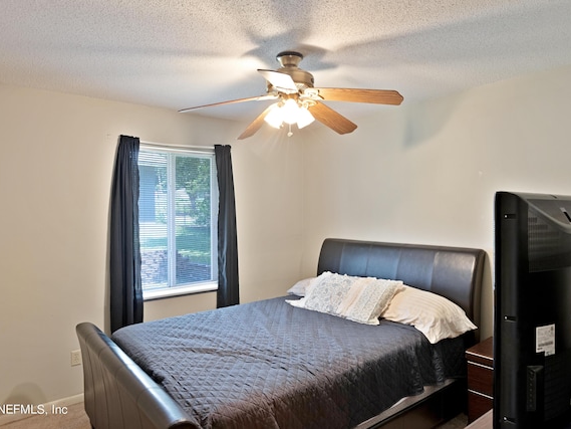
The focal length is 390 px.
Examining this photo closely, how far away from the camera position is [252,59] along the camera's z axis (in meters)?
2.35

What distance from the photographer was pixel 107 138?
10.5ft

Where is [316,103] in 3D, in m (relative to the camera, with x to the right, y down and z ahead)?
(0.19, -0.67, 2.35)

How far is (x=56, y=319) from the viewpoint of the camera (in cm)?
296

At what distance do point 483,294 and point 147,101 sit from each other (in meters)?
3.13

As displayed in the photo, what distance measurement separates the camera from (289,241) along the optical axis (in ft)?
14.4

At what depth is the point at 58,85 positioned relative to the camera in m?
2.81

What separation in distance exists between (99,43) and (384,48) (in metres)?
1.60

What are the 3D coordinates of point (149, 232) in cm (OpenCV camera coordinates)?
(-124, 16, 346)

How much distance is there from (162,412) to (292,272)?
308 centimetres

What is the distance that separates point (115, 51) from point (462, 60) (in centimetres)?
211

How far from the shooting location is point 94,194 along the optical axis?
313cm

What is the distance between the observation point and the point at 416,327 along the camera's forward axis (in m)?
2.66

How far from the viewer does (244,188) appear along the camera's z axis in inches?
157

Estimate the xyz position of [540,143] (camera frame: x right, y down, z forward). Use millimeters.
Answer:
(1776, -497, 2721)

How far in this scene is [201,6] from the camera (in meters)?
1.73

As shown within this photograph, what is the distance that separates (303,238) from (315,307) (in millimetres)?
1462

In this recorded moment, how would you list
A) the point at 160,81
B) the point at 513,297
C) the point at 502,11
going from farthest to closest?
the point at 160,81 → the point at 502,11 → the point at 513,297

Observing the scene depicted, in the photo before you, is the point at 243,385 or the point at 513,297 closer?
the point at 513,297

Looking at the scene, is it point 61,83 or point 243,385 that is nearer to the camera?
point 243,385

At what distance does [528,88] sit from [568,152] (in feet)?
1.72

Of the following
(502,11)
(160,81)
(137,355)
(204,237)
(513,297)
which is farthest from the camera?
(204,237)

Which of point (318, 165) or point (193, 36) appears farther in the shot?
point (318, 165)
